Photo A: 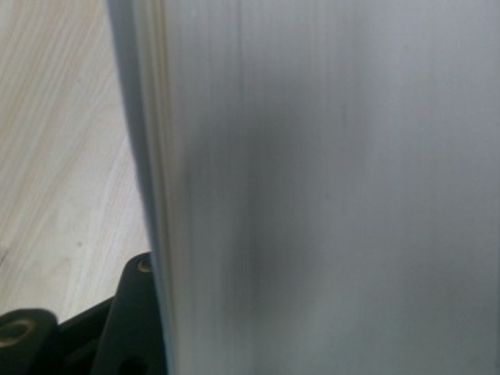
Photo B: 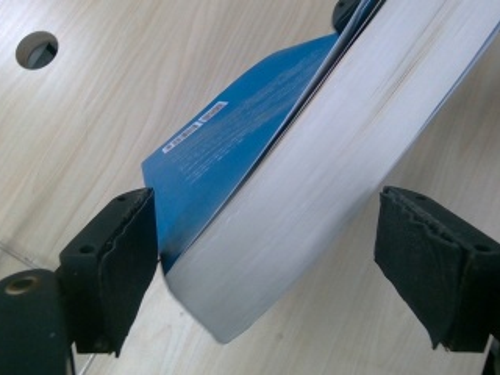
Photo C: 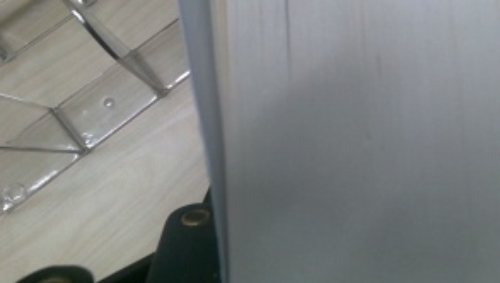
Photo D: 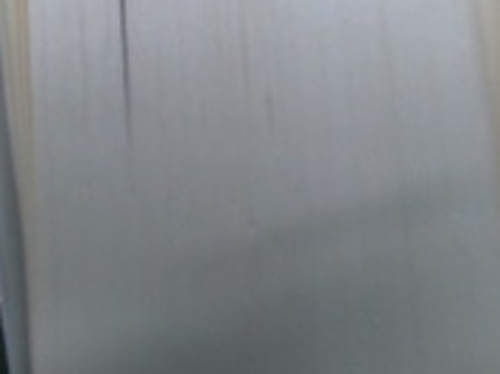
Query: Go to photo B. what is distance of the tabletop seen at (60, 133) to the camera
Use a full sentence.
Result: The camera is separated from the tabletop seen at (60, 133) by 13 inches.
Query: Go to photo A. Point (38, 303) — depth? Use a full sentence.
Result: The depth of point (38, 303) is 10 inches.
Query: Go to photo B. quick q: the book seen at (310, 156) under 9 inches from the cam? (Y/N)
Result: Y.
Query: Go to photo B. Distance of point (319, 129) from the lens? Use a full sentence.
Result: The distance from the camera to point (319, 129) comes out to 4 inches.
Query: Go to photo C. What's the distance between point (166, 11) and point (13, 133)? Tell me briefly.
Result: Straight-line distance, point (166, 11) to point (13, 133): 6 inches.
